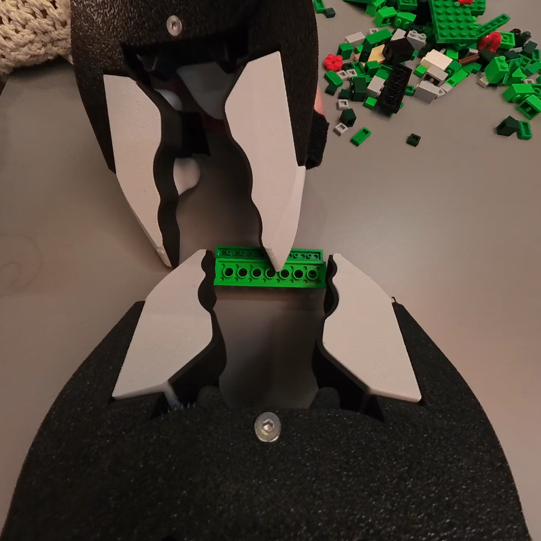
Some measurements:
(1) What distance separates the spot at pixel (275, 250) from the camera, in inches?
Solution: 4.6 inches
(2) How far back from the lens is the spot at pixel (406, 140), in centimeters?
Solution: 17.8 centimeters
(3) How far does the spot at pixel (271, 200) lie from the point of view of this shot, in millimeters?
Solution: 105 millimeters
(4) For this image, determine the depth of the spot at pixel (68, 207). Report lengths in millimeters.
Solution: 154 millimeters
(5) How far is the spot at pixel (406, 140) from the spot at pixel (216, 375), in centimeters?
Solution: 21.2 centimeters
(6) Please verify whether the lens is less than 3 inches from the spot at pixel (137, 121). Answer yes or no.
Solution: no
